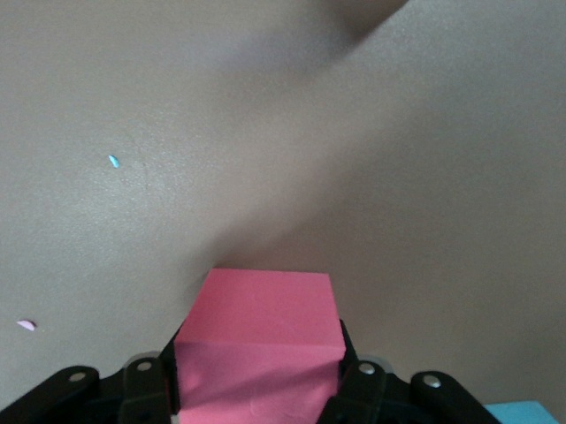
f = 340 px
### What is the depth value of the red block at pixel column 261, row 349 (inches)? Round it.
about 5 in

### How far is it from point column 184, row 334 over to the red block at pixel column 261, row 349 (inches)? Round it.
about 1 in

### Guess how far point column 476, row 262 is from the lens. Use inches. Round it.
about 7 in

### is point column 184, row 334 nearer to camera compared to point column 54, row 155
yes

